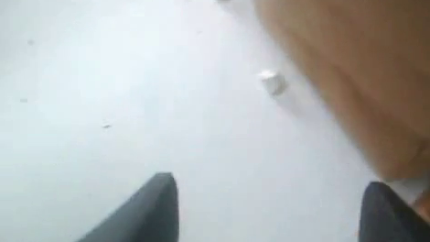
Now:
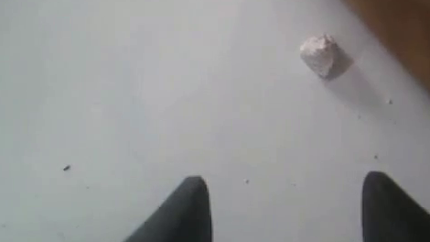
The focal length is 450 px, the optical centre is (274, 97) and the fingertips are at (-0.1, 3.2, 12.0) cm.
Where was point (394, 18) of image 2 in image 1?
[312, 63]
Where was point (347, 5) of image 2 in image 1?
[287, 55]
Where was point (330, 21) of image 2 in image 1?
[276, 62]
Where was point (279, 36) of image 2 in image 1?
[247, 68]
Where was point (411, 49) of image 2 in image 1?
[320, 81]
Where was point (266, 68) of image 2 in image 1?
[239, 85]
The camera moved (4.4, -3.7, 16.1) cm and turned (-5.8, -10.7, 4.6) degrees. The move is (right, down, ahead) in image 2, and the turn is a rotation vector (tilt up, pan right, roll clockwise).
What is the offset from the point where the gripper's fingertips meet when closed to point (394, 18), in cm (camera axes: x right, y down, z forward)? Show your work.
In image 1: (312, 63)
Lens distortion: small
Without the rotation = (312, 63) rotated by (5.8, 10.7, -4.6) degrees = (395, 8)
Disparity in y = 8 - 18 = -10 px
Pixels from centre = 8 - 97 = -89 px
Depth = (focal length * move down - pixels from centre * move ahead) / disparity = (450 * (-3.7) - (-89) * 16.1) / (-10) = (-1665 - (-1432.9)) / (-10) = -232.1 / (-10) = 23.2 cm
Right of the camera = (x - centre x) * depth / focal length = (394 - 274) * 23.2 / 450 = 6.2 cm
Down from the camera = (y - centre y) * depth / focal length = (18 - 97) * 23.2 / 450 = -4.1 cm
From the fingertips = (right, down, depth) - fingertips = (6.2, -4.1, 23.2) - (-0.1, 3.2, 12.0) = (6.3, -7.3, 11.2) cm
Between the fingers? no
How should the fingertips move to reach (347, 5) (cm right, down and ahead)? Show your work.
In image 1: (287, 55)
Lens distortion: small, but the point shifts too little to triangulate reliably
Depth: about 24.4 cm
Right of the camera = (x - centre x) * depth / focal length = (347 - 274) * 24.4 / 450 = 4.0 cm
Down from the camera = (y - centre y) * depth / focal length = (5 - 97) * 24.4 / 450 = -5.0 cm
From the fingertips = (right, down, depth) - fingertips = (4.0, -5.0, 24.4) - (-0.1, 3.2, 12.0) = (4.1, -8.2, 12.4) cm
Between the fingers? no
